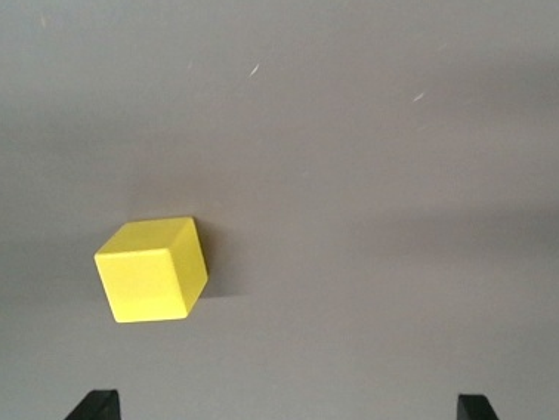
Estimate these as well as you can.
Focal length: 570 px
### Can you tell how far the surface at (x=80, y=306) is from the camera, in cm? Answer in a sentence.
The distance between the lens and the surface at (x=80, y=306) is 43.6 centimetres.

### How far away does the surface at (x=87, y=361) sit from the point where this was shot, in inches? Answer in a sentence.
Seen from the camera, the surface at (x=87, y=361) lies at a depth of 17.9 inches.

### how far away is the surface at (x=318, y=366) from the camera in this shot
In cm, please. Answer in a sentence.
From where the picture was taken, the surface at (x=318, y=366) is about 42.0 centimetres away.

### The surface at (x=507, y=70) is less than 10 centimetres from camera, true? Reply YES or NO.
NO

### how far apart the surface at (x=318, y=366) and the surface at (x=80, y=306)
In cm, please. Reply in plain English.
Straight-line distance, the surface at (x=318, y=366) to the surface at (x=80, y=306): 18.0 centimetres.

